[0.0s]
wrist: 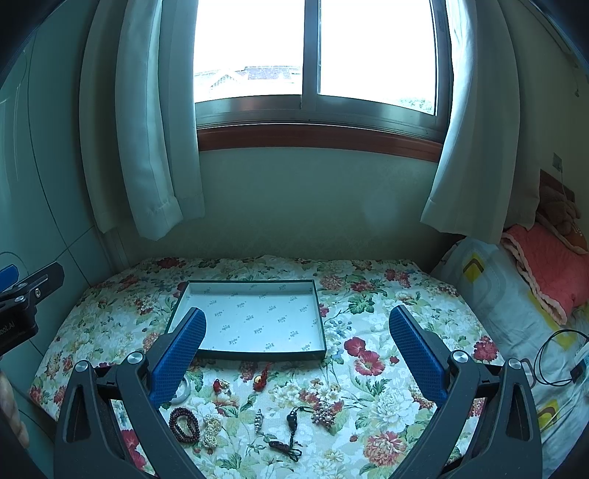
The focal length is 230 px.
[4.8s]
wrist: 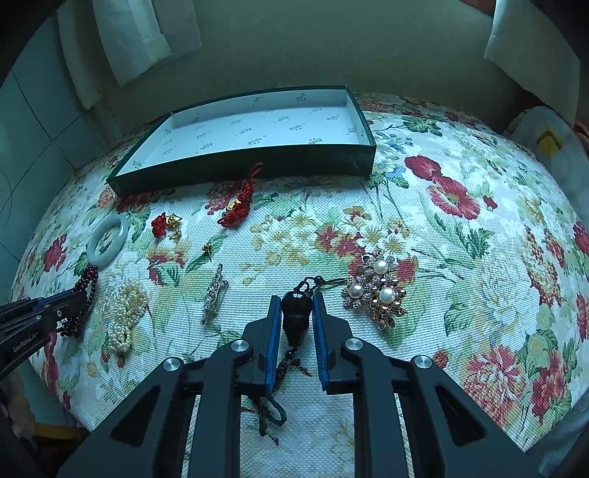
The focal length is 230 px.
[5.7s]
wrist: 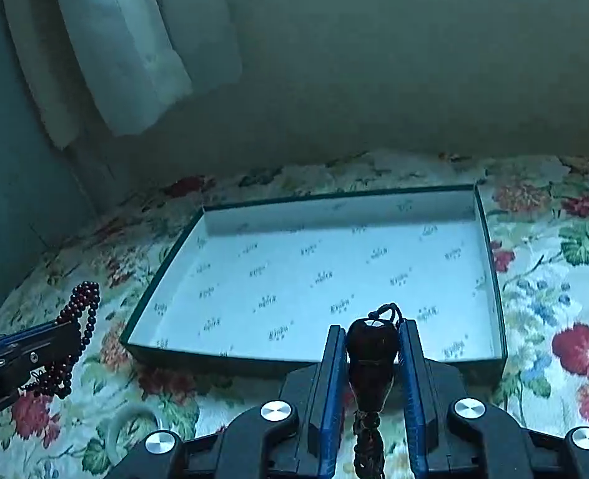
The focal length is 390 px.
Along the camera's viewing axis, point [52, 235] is 755 millimeters out.
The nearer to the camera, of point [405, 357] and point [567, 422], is point [405, 357].
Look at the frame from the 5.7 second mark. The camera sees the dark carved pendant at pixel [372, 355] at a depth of 113 millimeters.
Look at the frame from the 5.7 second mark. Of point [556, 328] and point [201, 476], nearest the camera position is point [201, 476].
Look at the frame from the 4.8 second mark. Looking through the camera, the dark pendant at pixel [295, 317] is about 116 millimeters away.
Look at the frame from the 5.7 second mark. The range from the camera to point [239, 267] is 423 millimeters.
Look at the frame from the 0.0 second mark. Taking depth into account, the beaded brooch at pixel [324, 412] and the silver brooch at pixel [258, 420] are 109 millimeters apart.
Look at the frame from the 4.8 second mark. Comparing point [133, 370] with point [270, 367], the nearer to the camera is point [270, 367].
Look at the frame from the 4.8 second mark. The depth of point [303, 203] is 194 millimeters.
